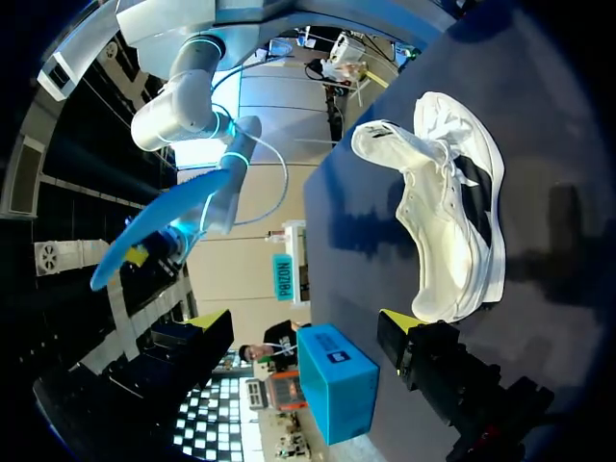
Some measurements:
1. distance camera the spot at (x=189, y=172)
~1819 millimetres
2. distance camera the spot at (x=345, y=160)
~579 millimetres
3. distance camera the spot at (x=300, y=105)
~2165 millimetres
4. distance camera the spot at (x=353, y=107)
~1884 millimetres
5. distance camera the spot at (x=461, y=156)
~157 millimetres
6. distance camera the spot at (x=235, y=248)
~2220 millimetres
